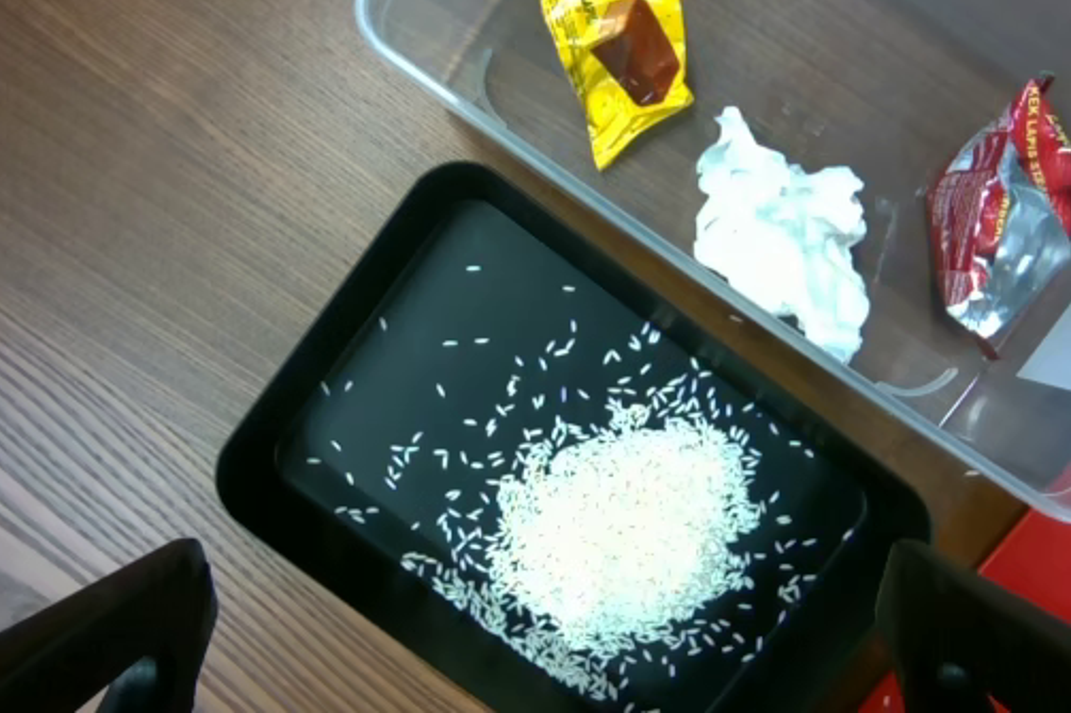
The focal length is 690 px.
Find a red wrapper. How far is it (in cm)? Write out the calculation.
Location: (1003, 192)
Endpoints: (957, 157), (1068, 256)
Size in pixels = sqrt((1068 - 957)^2 + (256 - 157)^2) = 149 px
True size: about 6.0 cm
Distance = focal length * true size / size in pixels = 690 * 6.0 / 149 = 27.8 cm
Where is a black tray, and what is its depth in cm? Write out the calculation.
Location: (473, 269)
Endpoints: (445, 672), (698, 330)
Size in pixels = sqrt((698 - 445)^2 + (672 - 330)^2) = 425 px
True size: about 20.3 cm
Distance = focal length * true size / size in pixels = 690 * 20.3 / 425 = 33.0 cm
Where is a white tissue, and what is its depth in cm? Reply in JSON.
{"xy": [780, 216], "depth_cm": 29.5}
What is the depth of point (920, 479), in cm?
33.1
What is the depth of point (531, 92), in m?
0.328
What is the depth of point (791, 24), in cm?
32.6
